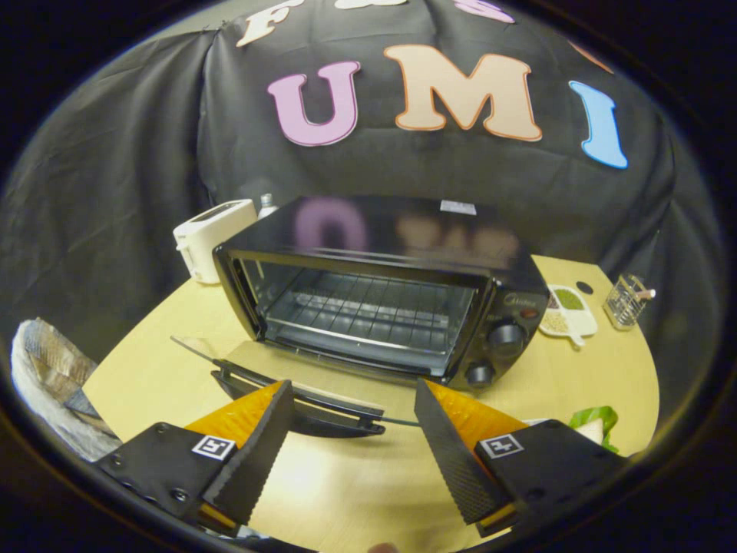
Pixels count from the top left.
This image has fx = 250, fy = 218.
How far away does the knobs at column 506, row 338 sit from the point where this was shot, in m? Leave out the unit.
0.171

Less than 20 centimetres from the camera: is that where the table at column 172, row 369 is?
No

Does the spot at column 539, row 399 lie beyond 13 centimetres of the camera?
Yes

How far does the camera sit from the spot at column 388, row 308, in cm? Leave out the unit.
36.7

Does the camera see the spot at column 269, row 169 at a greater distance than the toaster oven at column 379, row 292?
Yes

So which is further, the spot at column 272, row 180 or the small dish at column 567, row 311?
spot at column 272, row 180

